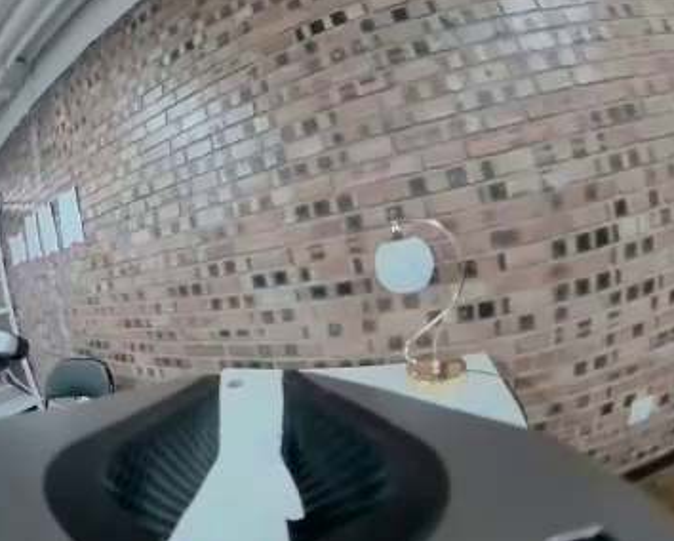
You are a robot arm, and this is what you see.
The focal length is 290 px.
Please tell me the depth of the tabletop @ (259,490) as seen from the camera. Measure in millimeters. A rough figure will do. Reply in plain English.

As far as I can tell, the tabletop @ (259,490) is 456 millimeters from the camera.

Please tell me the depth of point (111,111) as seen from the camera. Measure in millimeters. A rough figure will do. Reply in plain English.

As far as I can tell, point (111,111) is 887 millimeters from the camera.

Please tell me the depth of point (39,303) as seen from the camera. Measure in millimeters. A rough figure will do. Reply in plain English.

As far as I can tell, point (39,303) is 1280 millimeters from the camera.

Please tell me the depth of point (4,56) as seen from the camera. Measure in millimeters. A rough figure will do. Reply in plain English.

As far as I can tell, point (4,56) is 636 millimeters from the camera.

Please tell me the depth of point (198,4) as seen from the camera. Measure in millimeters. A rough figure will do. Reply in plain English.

As far as I can tell, point (198,4) is 732 millimeters from the camera.

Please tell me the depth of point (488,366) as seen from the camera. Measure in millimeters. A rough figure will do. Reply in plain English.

As far as I can tell, point (488,366) is 741 millimeters from the camera.

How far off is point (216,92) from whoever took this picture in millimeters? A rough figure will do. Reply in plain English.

The distance from the camera to point (216,92) is 800 millimeters.

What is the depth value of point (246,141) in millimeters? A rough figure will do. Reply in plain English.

The camera sees point (246,141) at a depth of 820 millimeters.

